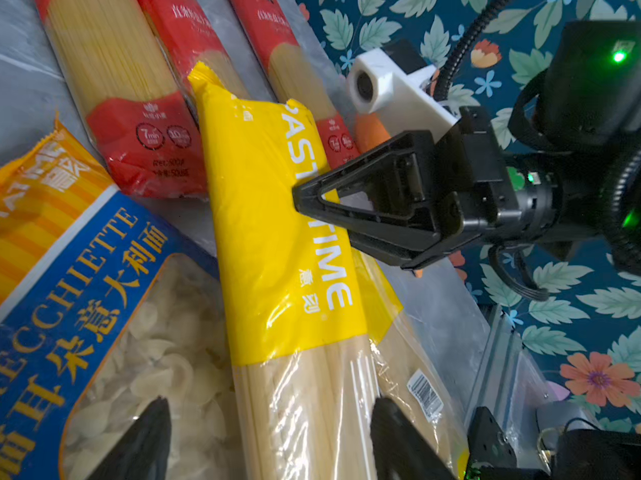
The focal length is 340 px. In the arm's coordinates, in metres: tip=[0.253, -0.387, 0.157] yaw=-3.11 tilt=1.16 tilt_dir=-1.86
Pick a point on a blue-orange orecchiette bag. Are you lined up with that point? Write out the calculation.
Blue-orange orecchiette bag: pixel (29, 316)
Going straight down, the gripper lands at: (119, 447)
Offset right in the picture ≈ -0.063 m
Offset up in the picture ≈ 0.043 m
Picture right, in the arm's axes = (cos(yaw), sin(yaw)) = (cos(-3.11), sin(-3.11)) = (-1.000, -0.032)
Picture up, in the arm's axes = (-sin(yaw), cos(yaw)) = (0.032, -1.000)
Move = offset right × picture right + offset up × picture up = -0.063 × (-1.000, -0.032) + 0.043 × (0.032, -1.000) = (0.064, -0.041) m
Goal = tip + move = (0.253, -0.387) + (0.064, -0.041) = (0.317, -0.428) m
Distance to move = √(0.064² + (-0.041)²) = 0.076 m
Lined up (within 0.02 m)? 0.076 ≥ 0.02, so no
